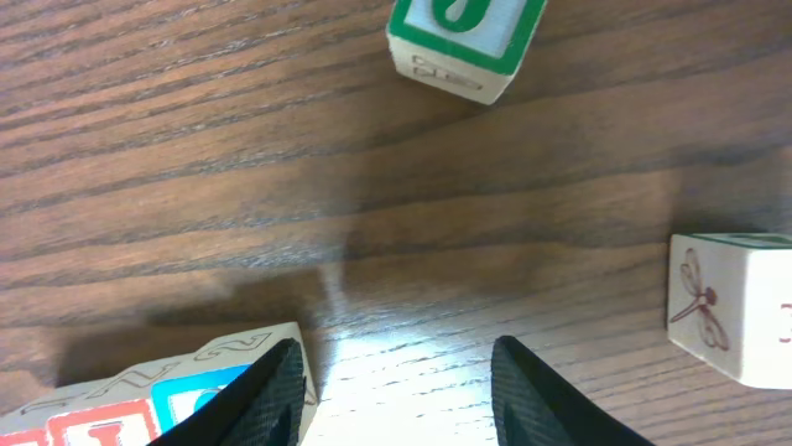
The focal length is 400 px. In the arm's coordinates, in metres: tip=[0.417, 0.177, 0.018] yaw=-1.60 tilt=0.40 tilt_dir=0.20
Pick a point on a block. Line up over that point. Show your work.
Block: at (730, 270)
Where the gripper would land: (400, 331)
Error right in the image ≈ 0.076 m
Error up in the image ≈ 0.024 m
Image right, in the arm's axes = (cos(yaw), sin(yaw)) = (cos(-1.60), sin(-1.60)) = (-0.029, -1.000)
Image up, in the arm's axes = (-sin(yaw), cos(yaw)) = (1.000, -0.029)
Move = error right · image right + error up · image up = 0.076 · (-0.029, -1.000) + 0.024 · (1.000, -0.029) = (0.022, -0.077) m
Target = tip + move = (0.417, 0.177) + (0.022, -0.077) = (0.439, 0.100) m
Distance to move = √(0.022² + (-0.077)²) = 0.080 m
Lined up to begin with (within 0.02 m)? 0.080 ≥ 0.02, so no
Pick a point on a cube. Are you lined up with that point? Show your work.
Cube: at (218, 363)
Where the gripper would land: (400, 331)
Error right in the image ≈ -0.043 m
Error up in the image ≈ -0.001 m
Image right, in the arm's axes = (cos(yaw), sin(yaw)) = (cos(-1.60), sin(-1.60)) = (-0.029, -1.000)
Image up, in the arm's axes = (-sin(yaw), cos(yaw)) = (1.000, -0.029)
Move = error right · image right + error up · image up = -0.043 · (-0.029, -1.000) + (-0.001) · (1.000, -0.029) = (0.000, 0.043) m
Target = tip + move = (0.417, 0.177) + (0.000, 0.043) = (0.417, 0.220) m
Distance to move = √(0.000² + 0.043²) = 0.043 m
Lined up (within 0.02 m)? 0.043 ≥ 0.02, so no
